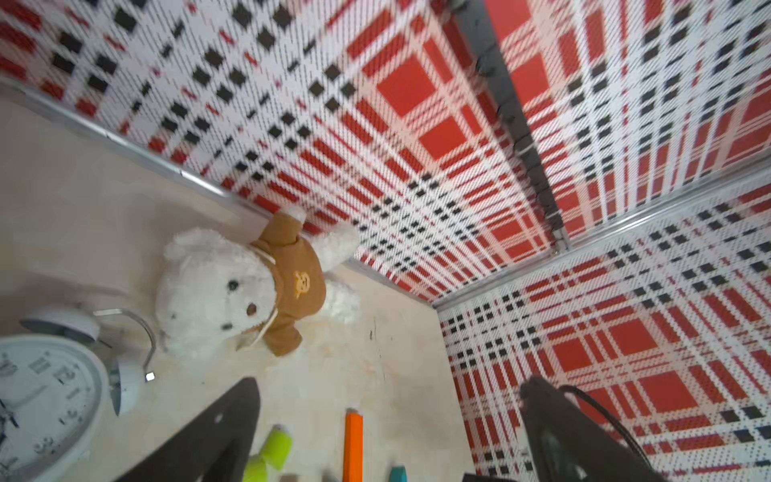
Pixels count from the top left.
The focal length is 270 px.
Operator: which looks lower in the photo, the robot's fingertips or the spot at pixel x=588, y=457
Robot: The spot at pixel x=588, y=457
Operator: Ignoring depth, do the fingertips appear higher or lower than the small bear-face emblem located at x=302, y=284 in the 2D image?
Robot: Lower
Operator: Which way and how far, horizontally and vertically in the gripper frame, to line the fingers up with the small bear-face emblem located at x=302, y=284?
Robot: Left: 129 mm / down: 152 mm
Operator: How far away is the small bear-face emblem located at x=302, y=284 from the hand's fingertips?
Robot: Approximately 335 mm
